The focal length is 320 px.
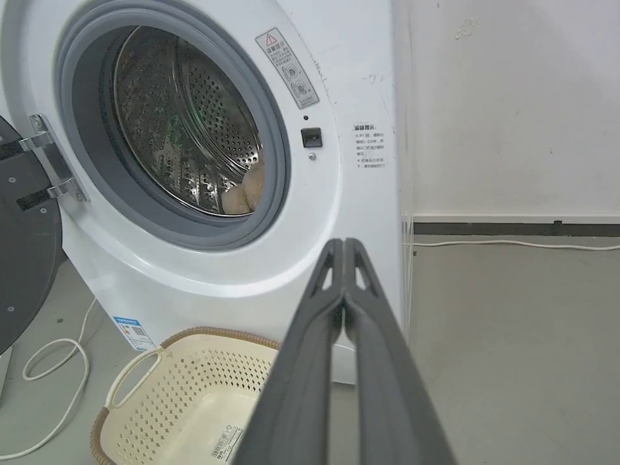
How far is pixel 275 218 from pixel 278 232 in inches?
0.80

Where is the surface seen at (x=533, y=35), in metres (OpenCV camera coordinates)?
(0.474, -0.419, 0.617)

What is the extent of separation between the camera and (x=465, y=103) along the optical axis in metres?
0.731

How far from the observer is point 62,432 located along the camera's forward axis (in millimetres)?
646

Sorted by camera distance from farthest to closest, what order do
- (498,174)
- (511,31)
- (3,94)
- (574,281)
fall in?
(498,174), (574,281), (511,31), (3,94)

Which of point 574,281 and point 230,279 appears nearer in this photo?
point 230,279

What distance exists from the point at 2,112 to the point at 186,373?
0.507 metres

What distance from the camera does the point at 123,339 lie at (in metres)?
0.828

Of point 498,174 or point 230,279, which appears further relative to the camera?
point 498,174

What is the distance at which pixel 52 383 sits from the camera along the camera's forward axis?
0.758 metres

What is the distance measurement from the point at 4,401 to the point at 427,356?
0.962 meters

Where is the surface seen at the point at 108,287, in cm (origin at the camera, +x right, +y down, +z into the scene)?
(-38.3, 10.5, 62.8)

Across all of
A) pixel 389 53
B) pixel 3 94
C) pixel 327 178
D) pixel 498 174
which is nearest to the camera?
pixel 389 53

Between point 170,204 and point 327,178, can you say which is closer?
point 327,178

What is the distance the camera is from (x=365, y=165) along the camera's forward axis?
1.095ft

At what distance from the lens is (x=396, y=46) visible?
272 mm

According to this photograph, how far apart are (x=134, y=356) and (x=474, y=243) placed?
93.2 centimetres

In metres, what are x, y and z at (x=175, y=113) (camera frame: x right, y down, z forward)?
(-0.250, -0.223, 0.606)

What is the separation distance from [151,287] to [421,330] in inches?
21.56

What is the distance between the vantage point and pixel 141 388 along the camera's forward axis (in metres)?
0.542

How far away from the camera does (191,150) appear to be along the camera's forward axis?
667 millimetres

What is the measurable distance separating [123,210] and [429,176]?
72.3cm

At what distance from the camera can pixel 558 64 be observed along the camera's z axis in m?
0.628
